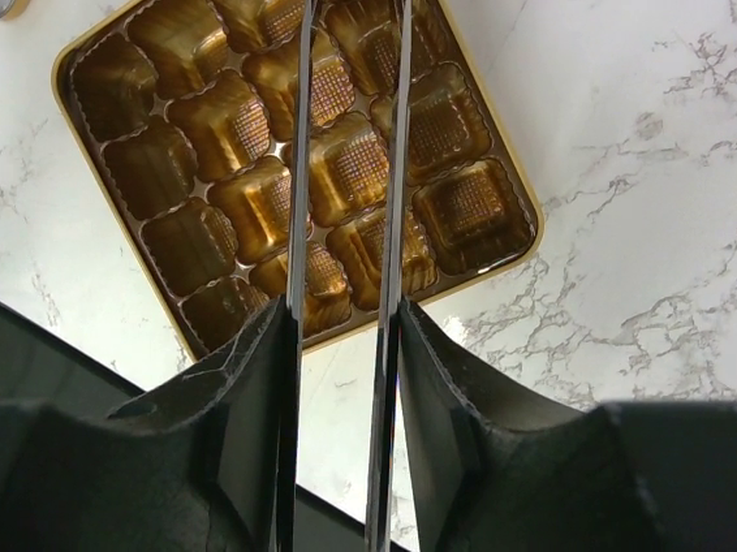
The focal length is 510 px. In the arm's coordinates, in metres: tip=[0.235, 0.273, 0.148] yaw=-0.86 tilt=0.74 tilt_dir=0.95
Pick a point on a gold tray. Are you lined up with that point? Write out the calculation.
Gold tray: at (175, 93)
Where the gripper would land if it went straight down: (395, 242)
Error right in the picture ~ -0.106 m
Error up in the picture ~ 0.078 m
Picture right, in the arm's axes = (cos(yaw), sin(yaw)) = (cos(-0.86), sin(-0.86)) = (0.652, -0.758)
Picture up, in the arm's axes = (-sin(yaw), cos(yaw)) = (0.758, 0.652)
Move = error right * picture right + error up * picture up = -0.106 * (0.652, -0.758) + 0.078 * (0.758, 0.652) = (-0.010, 0.131) m
New position = tip + move = (0.235, 0.273) + (-0.010, 0.131) = (0.225, 0.404) m
Length of the move = sqrt((-0.010)**2 + 0.131**2) = 0.131 m
Lined up (within 0.02 m)? 0.131 >= 0.02, so no
